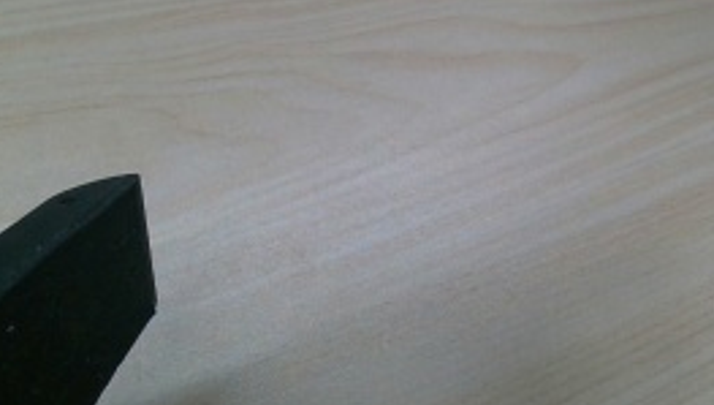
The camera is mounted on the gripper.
Compare the depth of the point at [680, 248] and the point at [346, 343]. Which is farther? Tell me briefly.
Answer:
Probably the point at [680, 248].
distance camera the point at [547, 6]
Tell me briefly.
Answer:
Close to 25 cm.
i need the depth for the point at [552, 362]
Tell me briefly.
Answer:
Maybe 15 cm.
Need depth of the point at [446, 80] from the camera. Answer in a sentence.
Answer:
It's about 22 cm away.
Which is more close to camera, the point at [270, 110] or the point at [357, 6]? Answer in a sentence.
Answer:
The point at [270, 110] is nearer the lens.
